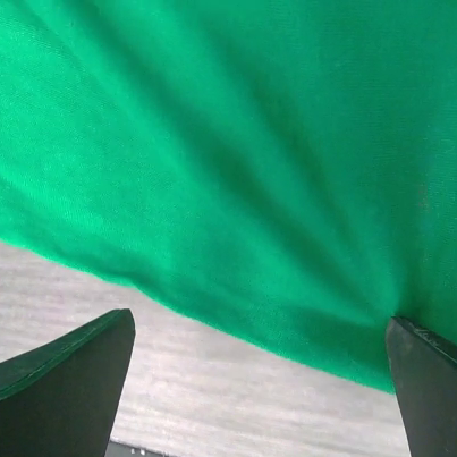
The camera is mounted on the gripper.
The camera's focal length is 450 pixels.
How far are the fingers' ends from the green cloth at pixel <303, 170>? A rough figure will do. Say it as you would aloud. five centimetres
